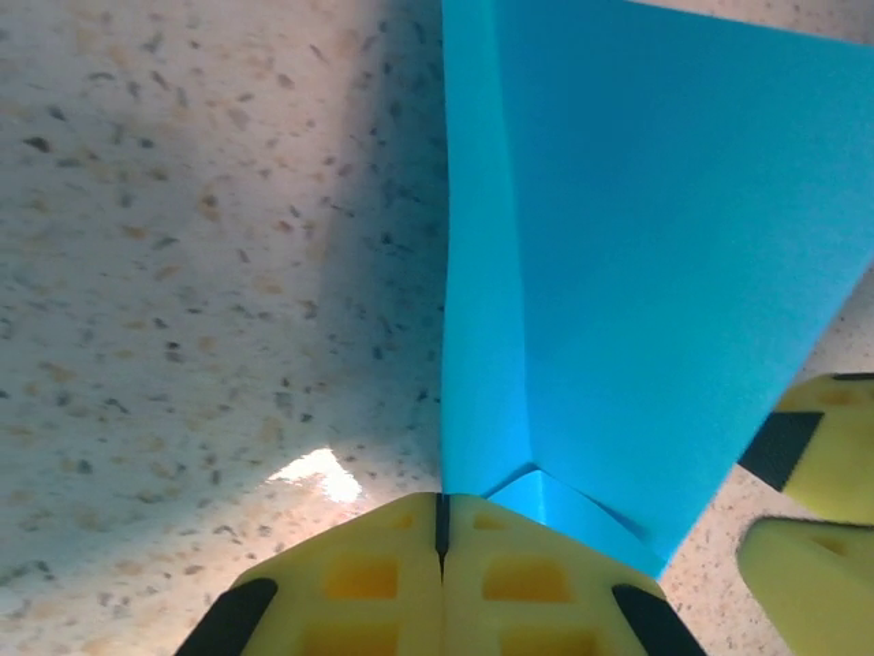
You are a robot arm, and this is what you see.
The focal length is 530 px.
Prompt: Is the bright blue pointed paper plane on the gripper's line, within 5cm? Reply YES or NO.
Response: NO

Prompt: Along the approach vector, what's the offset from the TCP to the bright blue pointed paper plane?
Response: 2.7cm

